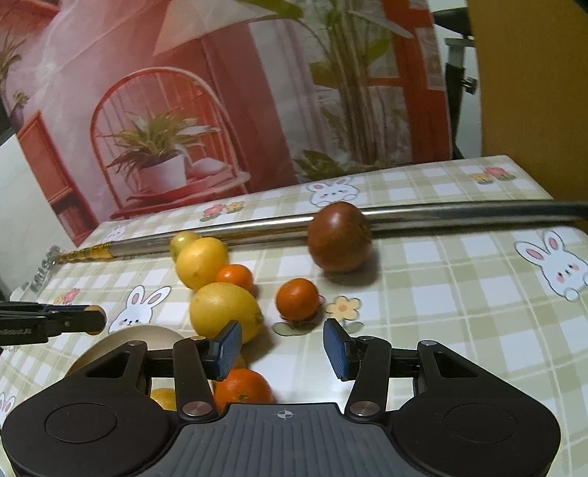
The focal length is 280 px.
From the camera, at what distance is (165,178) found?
0.688 m

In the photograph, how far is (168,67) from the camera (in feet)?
1.687

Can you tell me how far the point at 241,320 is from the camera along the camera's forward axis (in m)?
0.206

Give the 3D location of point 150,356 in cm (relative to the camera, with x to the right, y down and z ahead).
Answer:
(-4.9, 4.0, 8.2)

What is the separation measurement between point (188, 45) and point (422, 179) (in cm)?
54.1

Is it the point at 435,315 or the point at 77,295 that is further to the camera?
the point at 77,295

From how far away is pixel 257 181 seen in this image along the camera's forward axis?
693 mm

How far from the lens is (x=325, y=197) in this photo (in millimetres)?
404

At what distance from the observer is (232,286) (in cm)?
22.3

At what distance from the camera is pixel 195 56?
503mm

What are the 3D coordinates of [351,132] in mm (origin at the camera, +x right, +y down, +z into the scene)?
(129, -237, 596)

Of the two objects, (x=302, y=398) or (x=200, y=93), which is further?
(x=200, y=93)

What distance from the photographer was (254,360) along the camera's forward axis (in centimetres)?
21.5

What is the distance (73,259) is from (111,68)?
0.466 metres

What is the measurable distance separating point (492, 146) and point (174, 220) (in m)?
0.600

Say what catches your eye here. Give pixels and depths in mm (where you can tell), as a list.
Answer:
- small orange (298, 299): 224 mm
- plate (115, 341)

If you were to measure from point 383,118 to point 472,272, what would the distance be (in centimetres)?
45.0

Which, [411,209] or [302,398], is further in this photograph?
[411,209]
